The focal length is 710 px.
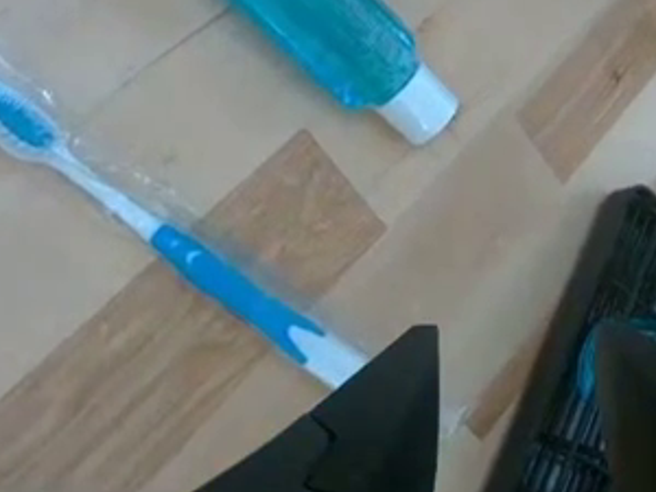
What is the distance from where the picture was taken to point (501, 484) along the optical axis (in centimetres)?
27.1

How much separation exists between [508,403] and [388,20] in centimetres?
15.2

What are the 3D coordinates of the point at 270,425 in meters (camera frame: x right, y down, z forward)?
(-0.017, 0.057, 0.236)

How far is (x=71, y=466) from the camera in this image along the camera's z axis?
0.213 meters

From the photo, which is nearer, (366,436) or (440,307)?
(366,436)

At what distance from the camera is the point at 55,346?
211mm

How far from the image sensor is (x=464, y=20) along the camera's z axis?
0.875 ft

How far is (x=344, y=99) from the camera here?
9.31 inches

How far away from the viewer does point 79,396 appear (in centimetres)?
21.4

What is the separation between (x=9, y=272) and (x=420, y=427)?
0.158m

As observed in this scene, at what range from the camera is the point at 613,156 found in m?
0.299

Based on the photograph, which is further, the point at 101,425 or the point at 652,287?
the point at 652,287

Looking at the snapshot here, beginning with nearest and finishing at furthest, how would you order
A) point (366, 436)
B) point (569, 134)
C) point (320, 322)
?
point (366, 436)
point (320, 322)
point (569, 134)

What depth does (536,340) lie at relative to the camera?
0.921 ft

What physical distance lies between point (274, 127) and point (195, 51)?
0.108ft

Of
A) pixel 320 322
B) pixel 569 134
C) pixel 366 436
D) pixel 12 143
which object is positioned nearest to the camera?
pixel 366 436

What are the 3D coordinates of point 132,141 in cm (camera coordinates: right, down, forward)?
(-5.6, -3.1, 21.9)

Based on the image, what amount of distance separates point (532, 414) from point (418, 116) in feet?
0.422

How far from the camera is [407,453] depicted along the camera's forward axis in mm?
75

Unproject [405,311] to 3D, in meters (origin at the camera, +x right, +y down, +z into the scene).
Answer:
(0.029, 0.024, 0.256)

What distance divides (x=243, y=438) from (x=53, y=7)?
0.138 meters

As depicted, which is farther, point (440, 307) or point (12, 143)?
point (440, 307)

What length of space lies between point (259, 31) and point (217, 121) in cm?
3.3
